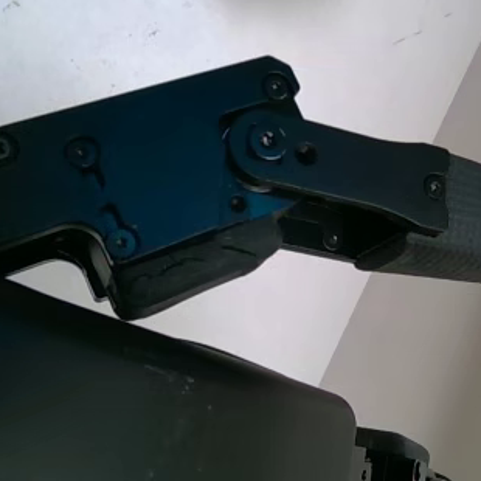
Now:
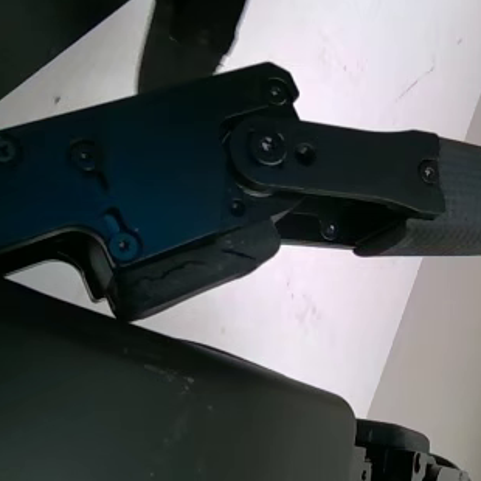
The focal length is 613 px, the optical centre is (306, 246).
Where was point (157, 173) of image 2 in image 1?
on the gripper
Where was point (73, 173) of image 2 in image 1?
on the gripper
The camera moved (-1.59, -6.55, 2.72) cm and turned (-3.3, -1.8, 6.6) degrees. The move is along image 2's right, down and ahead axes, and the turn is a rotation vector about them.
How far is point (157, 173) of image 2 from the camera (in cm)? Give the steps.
In image 1: it moves with the camera, so can't triangulate
Depth ≈ 8.2 cm
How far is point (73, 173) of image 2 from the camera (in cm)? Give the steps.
In image 1: it moves with the camera, so can't triangulate
Depth ≈ 7.7 cm
